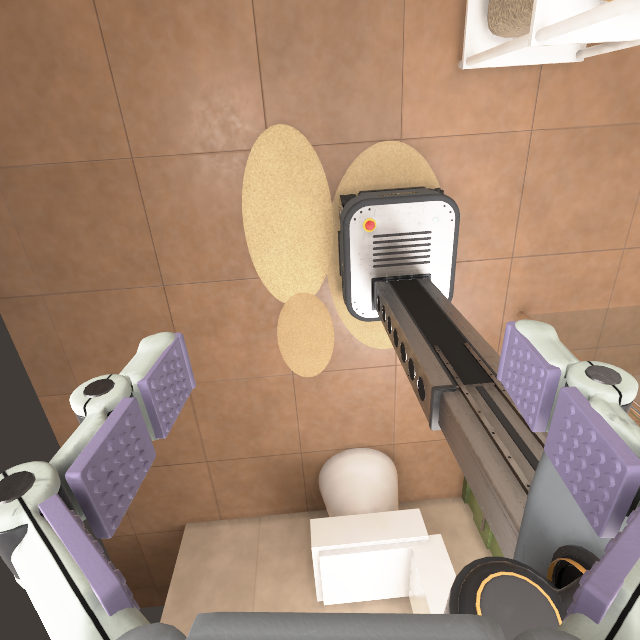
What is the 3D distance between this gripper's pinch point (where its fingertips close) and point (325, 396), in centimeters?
189.9

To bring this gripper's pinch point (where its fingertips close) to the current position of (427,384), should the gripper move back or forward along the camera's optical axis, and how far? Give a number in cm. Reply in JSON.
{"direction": "forward", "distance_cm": 77.1}

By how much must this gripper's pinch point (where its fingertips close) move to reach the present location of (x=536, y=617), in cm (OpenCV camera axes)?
(15.5, 21.2, 16.4)

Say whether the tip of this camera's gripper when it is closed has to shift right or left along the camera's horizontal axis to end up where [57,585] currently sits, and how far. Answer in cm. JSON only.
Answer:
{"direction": "left", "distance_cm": 5.2}

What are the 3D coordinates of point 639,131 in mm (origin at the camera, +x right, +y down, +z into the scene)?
(1234, -728, 1558)

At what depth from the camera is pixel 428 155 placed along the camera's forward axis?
60.88 inches

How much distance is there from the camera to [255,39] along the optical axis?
4.437 feet

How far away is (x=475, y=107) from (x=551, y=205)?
20.55 inches

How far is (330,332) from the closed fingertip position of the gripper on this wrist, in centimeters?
170.6

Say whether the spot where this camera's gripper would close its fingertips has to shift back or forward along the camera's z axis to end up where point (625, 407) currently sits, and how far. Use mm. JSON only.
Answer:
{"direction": "back", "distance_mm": 42}

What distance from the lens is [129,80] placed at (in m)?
1.380

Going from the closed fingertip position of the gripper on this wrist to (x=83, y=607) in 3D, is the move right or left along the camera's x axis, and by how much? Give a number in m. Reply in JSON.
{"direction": "left", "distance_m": 0.045}

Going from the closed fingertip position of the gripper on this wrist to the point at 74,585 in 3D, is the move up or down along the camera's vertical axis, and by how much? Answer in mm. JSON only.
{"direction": "down", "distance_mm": 31}

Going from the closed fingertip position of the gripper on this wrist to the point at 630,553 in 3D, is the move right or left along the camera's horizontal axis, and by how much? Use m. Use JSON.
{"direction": "right", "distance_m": 0.041}

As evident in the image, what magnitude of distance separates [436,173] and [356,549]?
1575 millimetres

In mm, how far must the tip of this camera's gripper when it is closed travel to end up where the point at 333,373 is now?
1825

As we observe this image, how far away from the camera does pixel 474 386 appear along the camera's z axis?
2.850 feet

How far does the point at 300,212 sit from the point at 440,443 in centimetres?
144.1

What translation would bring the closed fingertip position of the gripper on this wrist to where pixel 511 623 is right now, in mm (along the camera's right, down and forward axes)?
(135, 215, 162)

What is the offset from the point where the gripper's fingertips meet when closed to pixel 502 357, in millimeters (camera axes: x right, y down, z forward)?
(53, 1, -6)
